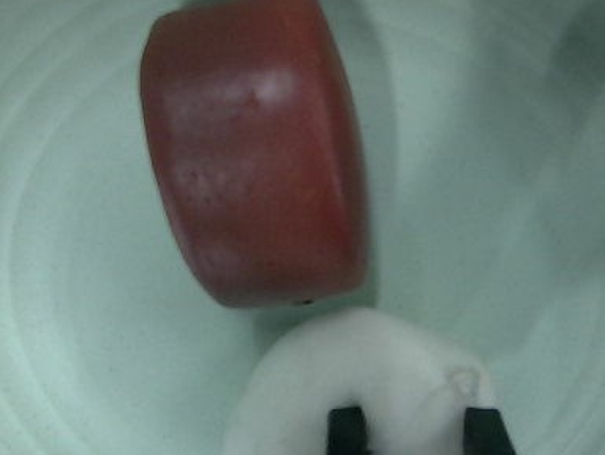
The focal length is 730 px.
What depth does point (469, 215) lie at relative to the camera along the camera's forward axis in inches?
6.68

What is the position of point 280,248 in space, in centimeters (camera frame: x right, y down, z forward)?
(-0.4, 0.4, 13.5)

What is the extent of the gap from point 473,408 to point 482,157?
5.5 cm

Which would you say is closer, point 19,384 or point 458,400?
point 458,400

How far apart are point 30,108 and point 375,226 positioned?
3.12 inches

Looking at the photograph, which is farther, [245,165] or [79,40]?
[79,40]

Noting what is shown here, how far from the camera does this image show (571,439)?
188mm

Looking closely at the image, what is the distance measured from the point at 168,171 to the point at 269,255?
0.077 ft

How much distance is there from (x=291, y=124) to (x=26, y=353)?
0.10m

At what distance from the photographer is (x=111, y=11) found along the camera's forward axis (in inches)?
5.74

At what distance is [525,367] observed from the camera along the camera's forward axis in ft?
0.61

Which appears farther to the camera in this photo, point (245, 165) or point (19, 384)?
point (19, 384)

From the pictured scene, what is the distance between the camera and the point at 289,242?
133 mm

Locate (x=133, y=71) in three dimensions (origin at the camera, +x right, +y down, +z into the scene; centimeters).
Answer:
(-3.6, -3.3, 15.7)

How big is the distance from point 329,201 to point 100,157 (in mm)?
63

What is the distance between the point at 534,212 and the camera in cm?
16.8

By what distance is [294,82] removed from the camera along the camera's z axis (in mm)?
122

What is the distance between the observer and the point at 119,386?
0.19 metres

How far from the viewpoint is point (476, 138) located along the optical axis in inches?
6.34

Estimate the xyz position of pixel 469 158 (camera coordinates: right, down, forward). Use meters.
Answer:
(0.038, -0.016, 0.163)

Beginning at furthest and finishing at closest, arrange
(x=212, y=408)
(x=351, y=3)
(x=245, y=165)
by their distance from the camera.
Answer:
(x=212, y=408) > (x=351, y=3) > (x=245, y=165)

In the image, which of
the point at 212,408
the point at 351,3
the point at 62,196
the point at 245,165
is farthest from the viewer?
the point at 212,408

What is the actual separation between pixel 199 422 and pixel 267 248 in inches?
3.11
